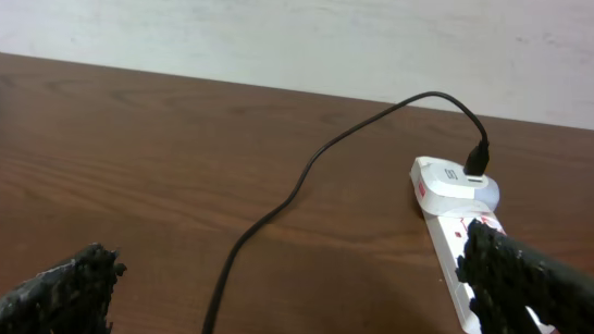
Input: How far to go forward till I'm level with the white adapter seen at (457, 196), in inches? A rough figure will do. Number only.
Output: 8
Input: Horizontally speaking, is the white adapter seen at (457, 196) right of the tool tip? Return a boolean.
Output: true
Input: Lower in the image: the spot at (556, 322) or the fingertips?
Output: the spot at (556, 322)
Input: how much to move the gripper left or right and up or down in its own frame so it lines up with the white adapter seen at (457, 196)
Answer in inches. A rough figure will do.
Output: right: 6; down: 4
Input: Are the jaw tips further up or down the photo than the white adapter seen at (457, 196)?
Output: down
